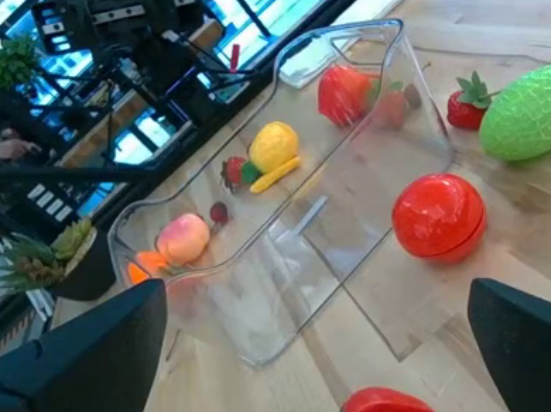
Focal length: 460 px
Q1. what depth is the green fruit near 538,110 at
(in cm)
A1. Maybe 26.2 cm.

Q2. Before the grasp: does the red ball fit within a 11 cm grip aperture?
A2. yep

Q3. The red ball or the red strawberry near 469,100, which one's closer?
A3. It's the red ball.

